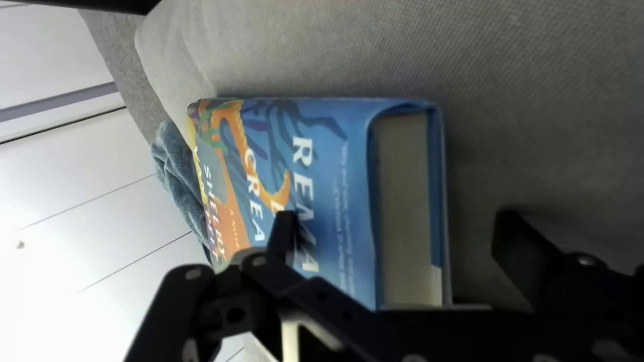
The spot at pixel x=19, y=135 is at a depth of 175.3 cm.
The spot at pixel x=313, y=264 is at a depth of 14.8 cm.
The spot at pixel x=382, y=230 is at a depth of 12.0 cm.
The spot at pixel x=308, y=101 is at a depth of 14.7 cm.
The spot at pixel x=101, y=82 is at a depth of 195.2 cm.
The spot at pixel x=4, y=261 is at a depth of 170.4 cm.
The range from the camera to the spot at pixel x=209, y=162 is 26.0 cm.
